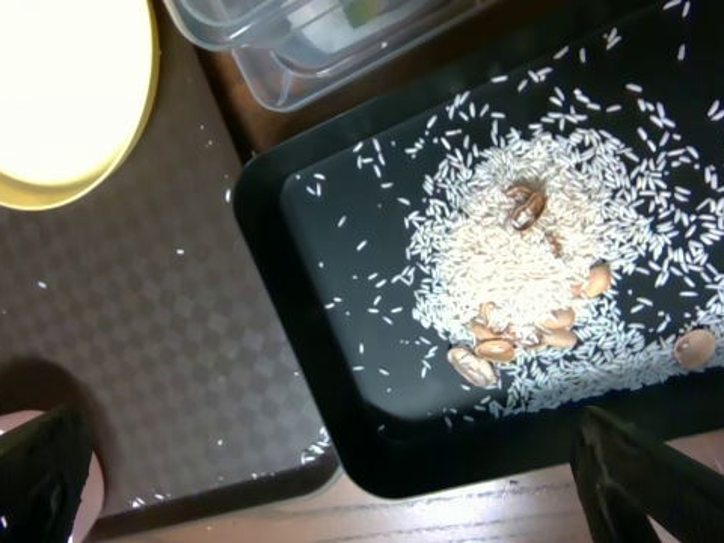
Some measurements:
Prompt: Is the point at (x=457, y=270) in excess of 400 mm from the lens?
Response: No

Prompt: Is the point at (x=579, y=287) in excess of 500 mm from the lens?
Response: No

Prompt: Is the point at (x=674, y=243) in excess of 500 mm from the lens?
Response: No

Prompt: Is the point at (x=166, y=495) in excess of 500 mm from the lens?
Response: No

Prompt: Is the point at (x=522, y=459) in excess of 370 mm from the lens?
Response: No

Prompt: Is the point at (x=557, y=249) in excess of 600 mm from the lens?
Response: No

